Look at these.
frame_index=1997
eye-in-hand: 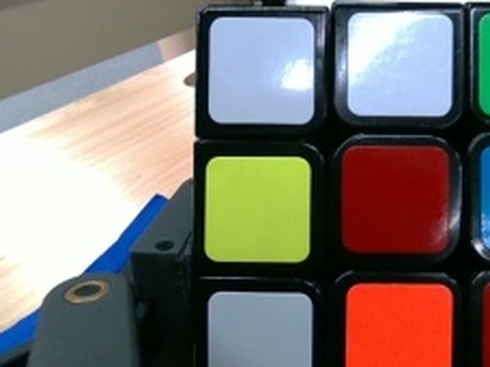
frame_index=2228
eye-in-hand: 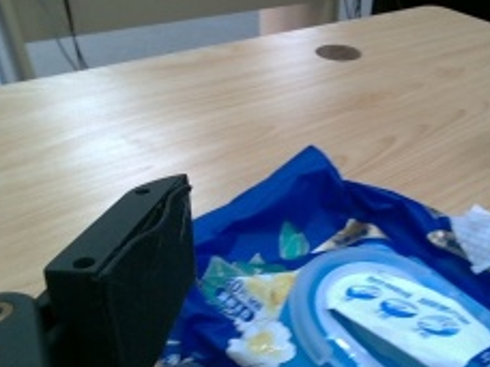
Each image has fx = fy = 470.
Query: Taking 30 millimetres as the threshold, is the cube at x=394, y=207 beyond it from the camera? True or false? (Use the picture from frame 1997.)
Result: true
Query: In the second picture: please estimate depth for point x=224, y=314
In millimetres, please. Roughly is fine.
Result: about 181 millimetres
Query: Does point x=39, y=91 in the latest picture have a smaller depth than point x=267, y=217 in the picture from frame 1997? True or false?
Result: false
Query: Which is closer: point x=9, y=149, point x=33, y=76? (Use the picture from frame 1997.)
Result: point x=9, y=149
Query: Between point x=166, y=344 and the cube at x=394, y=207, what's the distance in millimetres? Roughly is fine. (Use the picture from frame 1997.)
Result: about 43 millimetres
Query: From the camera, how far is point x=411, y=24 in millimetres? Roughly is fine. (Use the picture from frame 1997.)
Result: about 69 millimetres
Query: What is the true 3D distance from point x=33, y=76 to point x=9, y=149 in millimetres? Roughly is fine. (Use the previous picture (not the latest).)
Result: about 1186 millimetres
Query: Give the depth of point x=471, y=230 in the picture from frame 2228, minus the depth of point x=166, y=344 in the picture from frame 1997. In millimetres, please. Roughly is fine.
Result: 126 millimetres
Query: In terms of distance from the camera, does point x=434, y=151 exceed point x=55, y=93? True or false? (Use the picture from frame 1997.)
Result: false
